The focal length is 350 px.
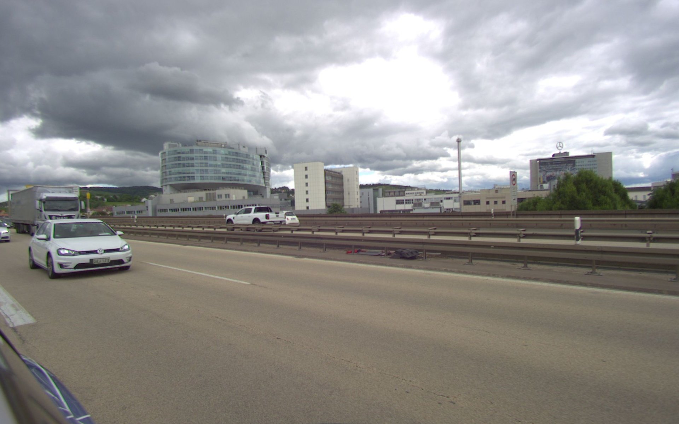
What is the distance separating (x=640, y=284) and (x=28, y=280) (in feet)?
42.7

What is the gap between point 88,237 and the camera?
33.7 feet

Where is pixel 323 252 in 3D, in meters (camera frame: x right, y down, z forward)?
(-0.40, 1.45, 12.61)

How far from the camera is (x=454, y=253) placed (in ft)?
33.6

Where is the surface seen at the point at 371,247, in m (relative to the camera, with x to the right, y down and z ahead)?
(1.27, 1.23, 12.21)

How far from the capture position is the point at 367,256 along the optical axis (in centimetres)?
1118

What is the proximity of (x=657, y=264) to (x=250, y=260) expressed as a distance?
10.2 meters

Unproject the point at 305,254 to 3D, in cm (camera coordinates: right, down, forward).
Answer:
(-98, 148, 1221)

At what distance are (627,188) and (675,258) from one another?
137 ft

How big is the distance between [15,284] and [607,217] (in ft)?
82.9

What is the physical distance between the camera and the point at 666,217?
56.0ft

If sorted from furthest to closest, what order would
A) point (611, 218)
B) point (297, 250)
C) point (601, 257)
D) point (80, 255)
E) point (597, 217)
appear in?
1. point (597, 217)
2. point (611, 218)
3. point (297, 250)
4. point (80, 255)
5. point (601, 257)

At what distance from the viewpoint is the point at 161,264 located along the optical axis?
10652 millimetres

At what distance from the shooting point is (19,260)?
12.6m

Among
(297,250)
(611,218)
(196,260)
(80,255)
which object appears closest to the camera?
(80,255)

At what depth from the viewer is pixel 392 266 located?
31.7 feet

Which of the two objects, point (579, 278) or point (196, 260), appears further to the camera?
point (196, 260)

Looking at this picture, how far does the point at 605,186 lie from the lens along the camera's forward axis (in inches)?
1073

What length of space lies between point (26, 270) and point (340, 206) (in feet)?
231

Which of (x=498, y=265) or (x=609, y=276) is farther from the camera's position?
(x=498, y=265)

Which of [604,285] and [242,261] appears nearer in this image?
[604,285]

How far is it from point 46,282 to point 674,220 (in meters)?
24.6

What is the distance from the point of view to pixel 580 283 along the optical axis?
22.9ft
